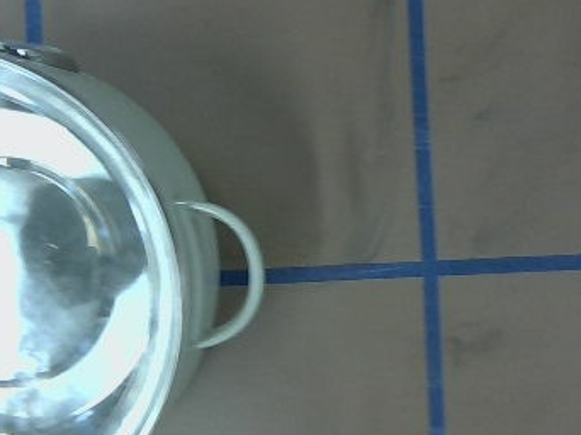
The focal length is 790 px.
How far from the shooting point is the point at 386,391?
51.2 centimetres

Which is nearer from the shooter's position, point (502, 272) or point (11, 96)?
point (11, 96)

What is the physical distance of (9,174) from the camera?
0.43 m

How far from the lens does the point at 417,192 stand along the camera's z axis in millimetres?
501

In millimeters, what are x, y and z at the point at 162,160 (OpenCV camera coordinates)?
(-72, -32, 442)

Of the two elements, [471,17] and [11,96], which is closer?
[11,96]

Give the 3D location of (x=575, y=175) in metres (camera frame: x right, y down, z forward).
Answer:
(0.182, -0.027, 0.498)

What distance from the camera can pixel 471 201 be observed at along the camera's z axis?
0.50 meters

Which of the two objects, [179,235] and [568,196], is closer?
[179,235]

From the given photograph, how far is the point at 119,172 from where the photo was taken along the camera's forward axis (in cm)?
37.6

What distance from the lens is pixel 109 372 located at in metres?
0.42

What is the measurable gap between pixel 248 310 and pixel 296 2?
0.650 feet

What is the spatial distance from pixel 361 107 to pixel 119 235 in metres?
0.18

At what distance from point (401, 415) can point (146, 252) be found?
22.0cm

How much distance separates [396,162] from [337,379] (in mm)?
145

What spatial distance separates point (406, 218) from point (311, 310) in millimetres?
85

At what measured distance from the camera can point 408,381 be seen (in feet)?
1.68

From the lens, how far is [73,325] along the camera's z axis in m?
0.44

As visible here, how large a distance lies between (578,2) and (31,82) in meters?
0.34

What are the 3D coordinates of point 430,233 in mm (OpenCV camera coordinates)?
(90, 10, 503)

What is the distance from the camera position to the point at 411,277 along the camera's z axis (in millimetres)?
506
